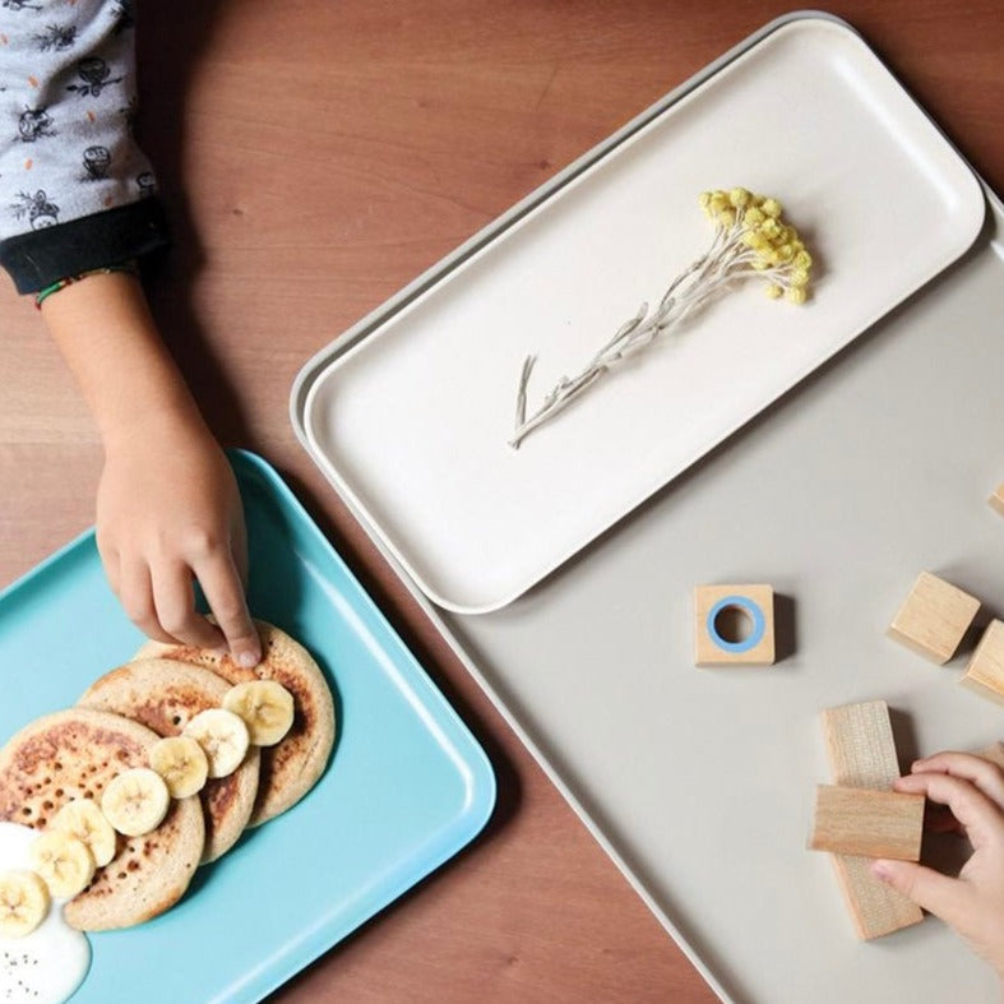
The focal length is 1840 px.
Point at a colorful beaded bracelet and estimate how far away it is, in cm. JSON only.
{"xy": [82, 276], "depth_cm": 79.9}
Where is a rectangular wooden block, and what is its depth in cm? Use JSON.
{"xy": [875, 772], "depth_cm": 79.3}
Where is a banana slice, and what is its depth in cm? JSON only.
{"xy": [262, 709], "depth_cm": 79.9}
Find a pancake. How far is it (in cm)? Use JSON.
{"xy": [306, 725], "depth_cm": 80.2}
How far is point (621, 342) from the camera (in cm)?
81.3
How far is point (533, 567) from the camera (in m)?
0.804
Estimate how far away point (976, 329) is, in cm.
83.0
